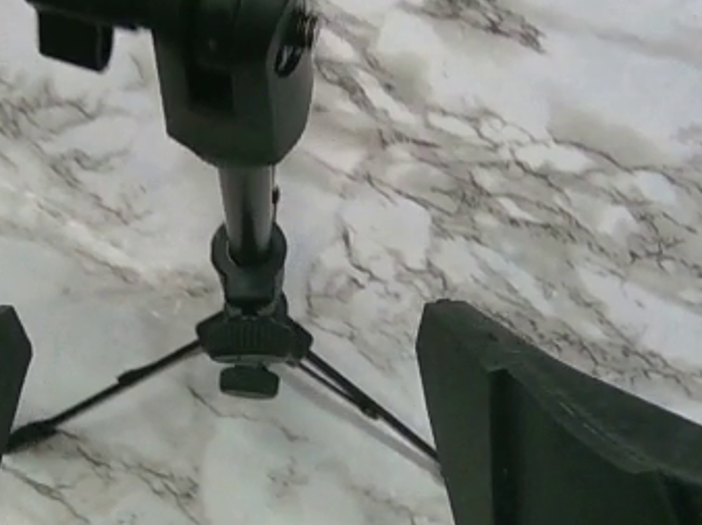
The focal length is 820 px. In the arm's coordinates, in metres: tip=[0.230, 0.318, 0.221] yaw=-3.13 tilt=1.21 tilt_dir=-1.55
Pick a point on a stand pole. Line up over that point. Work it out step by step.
Stand pole: at (244, 202)
Going straight down, the gripper lands at: (247, 426)
Error right in the picture ≈ 0.005 m
Error up in the picture ≈ 0.026 m
Picture right, in the arm's axes = (cos(yaw), sin(yaw)) = (cos(-3.13), sin(-3.13)) = (-1.000, -0.012)
Picture up, in the arm's axes = (-sin(yaw), cos(yaw)) = (0.012, -1.000)
Move = error right * picture right + error up * picture up = 0.005 * (-1.000, -0.012) + 0.026 * (0.012, -1.000) = (-0.005, -0.026) m
Goal = tip + move = (0.230, 0.318) + (-0.005, -0.026) = (0.225, 0.292) m
Length of the move = sqrt((-0.005)^2 + (-0.026)^2) = 0.026 m
Lined up already (within 0.02 m)? 0.026 >= 0.02, so no
